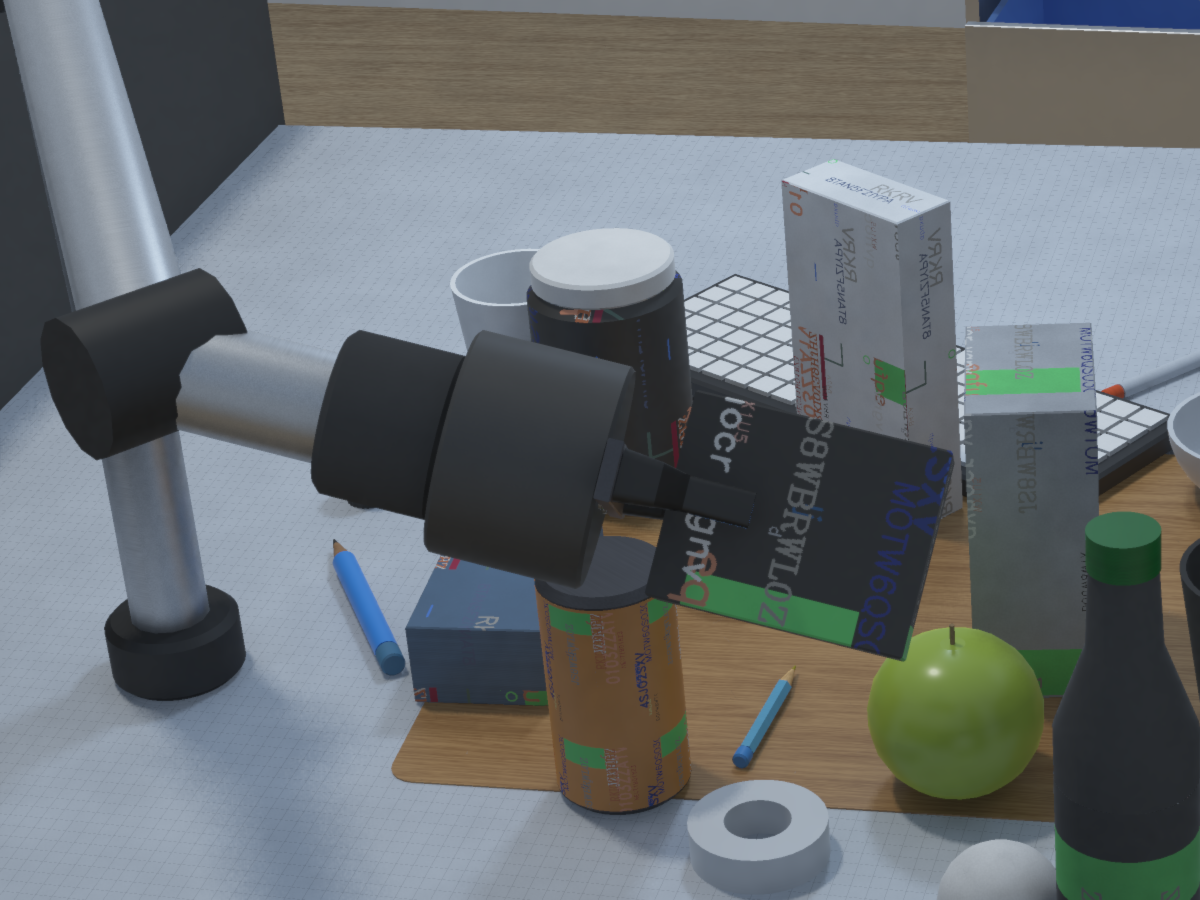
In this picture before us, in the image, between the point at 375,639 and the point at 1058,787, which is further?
the point at 375,639

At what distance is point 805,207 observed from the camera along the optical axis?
66.04 inches

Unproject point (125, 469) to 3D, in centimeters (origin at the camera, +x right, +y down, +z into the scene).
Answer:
(-24.1, 1.0, 157.1)

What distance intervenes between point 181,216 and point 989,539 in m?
0.869

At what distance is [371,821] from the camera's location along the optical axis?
150.5 cm

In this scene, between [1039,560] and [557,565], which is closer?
[557,565]

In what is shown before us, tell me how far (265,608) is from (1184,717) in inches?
24.20

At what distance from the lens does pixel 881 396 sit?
1.684m

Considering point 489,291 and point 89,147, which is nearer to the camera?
point 89,147

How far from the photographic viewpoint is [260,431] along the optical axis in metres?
1.111

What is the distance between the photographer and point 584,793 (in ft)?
4.873

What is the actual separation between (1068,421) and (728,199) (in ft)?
2.320

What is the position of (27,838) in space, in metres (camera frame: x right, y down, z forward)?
(-0.282, 0.191, 1.519)

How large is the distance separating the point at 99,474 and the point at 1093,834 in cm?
79.3

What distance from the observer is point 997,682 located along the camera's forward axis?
1438 millimetres

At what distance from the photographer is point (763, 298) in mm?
1956

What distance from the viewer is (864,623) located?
1.087 m
